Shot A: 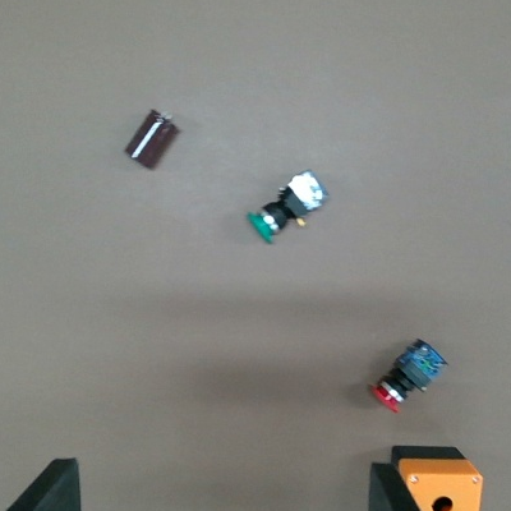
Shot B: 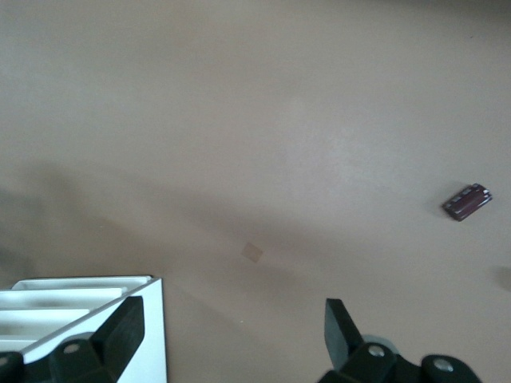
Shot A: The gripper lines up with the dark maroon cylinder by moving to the left.
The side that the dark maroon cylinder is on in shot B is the right.
